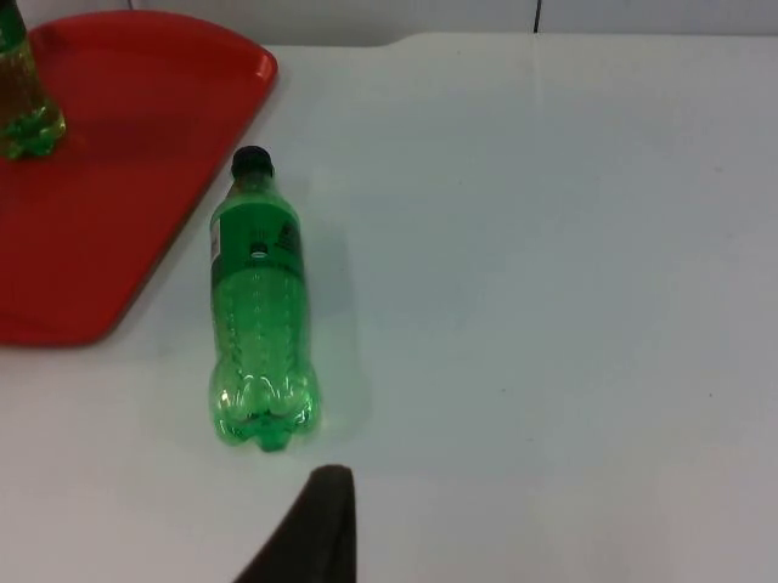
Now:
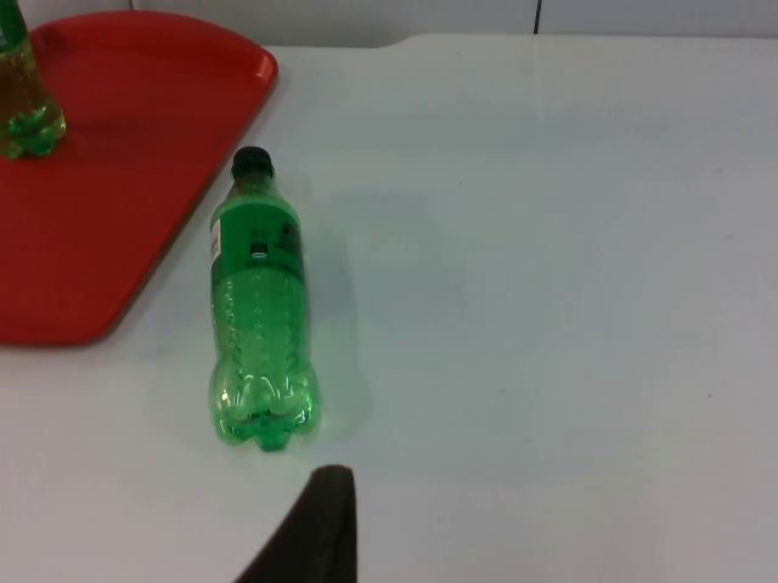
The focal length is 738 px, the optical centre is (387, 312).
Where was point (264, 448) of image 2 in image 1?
[264, 449]
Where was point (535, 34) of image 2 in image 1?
[536, 33]
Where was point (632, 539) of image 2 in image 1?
[634, 539]
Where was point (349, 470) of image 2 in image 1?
[348, 470]
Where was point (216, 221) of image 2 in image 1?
[216, 221]
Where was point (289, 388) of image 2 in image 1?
[289, 387]
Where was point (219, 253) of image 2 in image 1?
[219, 253]
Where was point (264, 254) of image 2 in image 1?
[264, 254]
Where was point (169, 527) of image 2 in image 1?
[169, 528]
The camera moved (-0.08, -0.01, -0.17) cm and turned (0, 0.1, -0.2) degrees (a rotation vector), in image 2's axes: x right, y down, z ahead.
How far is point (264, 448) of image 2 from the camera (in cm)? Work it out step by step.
Match in image 1: (264, 449)
Lens distortion: small
Without the rotation = (264, 449) rotated by (0, -0.1, 0.2) degrees = (262, 449)
Shift in x = 262 - 264 = -2 px, too small to triangulate
Depth by eye ~ 43.3 cm
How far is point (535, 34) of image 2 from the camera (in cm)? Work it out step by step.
Match in image 1: (536, 33)
Lens distortion: small
Without the rotation = (536, 33) rotated by (0, -0.1, 0.2) degrees = (536, 34)
Shift in x = 536 - 535 = 1 px, too small to triangulate
Depth by eye ~ 72.3 cm
